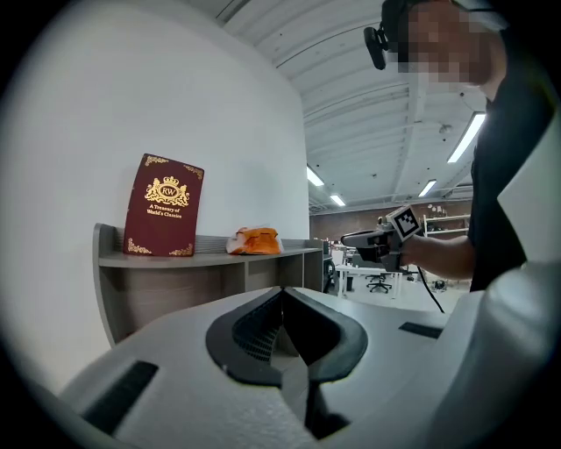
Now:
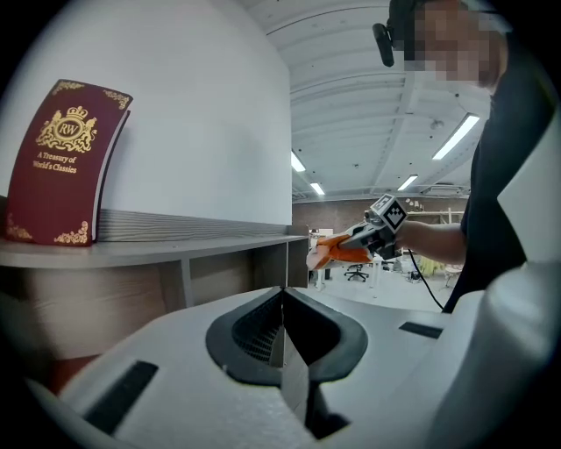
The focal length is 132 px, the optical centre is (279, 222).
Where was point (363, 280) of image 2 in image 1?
[385, 291]
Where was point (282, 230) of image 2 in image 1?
[301, 243]
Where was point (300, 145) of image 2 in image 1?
[318, 161]
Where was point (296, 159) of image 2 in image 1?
[314, 175]
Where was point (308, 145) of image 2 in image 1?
[325, 160]
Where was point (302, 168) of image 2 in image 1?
[321, 183]
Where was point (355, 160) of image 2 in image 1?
[372, 170]
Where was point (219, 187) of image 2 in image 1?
[255, 216]
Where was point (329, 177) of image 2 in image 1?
[348, 188]
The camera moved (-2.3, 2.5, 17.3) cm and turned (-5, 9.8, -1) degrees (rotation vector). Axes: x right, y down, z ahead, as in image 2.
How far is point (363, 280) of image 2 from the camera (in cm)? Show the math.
Same point in image 1: (385, 291)
Lens distortion: too large to triangulate
Estimated depth ≈ 288.0 cm
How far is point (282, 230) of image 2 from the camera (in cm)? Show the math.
Same point in image 1: (301, 243)
Lens distortion: small
Corrected for the turn = (301, 243) rotated by (5, -9.8, 1) degrees = (278, 231)
Shift in x = 278 − 282 = -4 px, too small to triangulate
Estimated depth ≈ 66.0 cm
